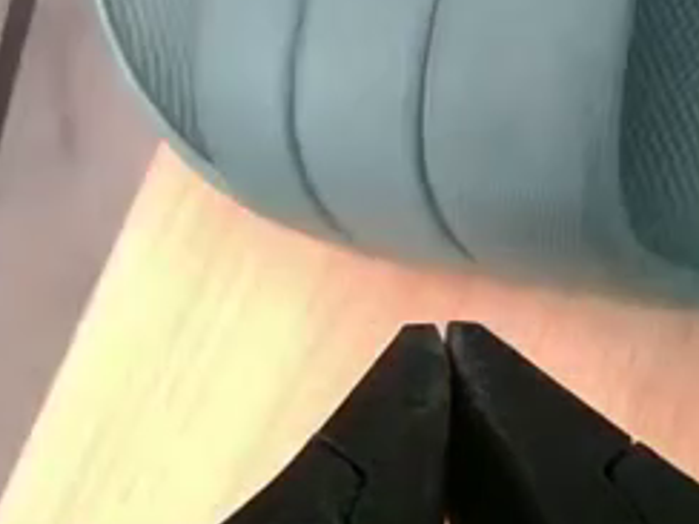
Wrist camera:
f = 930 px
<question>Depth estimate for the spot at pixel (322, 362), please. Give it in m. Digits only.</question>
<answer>0.166</answer>
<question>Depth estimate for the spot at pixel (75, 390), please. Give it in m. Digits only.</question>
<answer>0.191</answer>
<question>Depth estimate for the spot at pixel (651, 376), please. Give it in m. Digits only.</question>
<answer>0.140</answer>
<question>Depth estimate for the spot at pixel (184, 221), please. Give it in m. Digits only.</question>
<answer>0.186</answer>
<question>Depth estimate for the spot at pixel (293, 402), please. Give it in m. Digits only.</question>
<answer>0.167</answer>
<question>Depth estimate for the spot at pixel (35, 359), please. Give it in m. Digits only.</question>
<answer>1.645</answer>
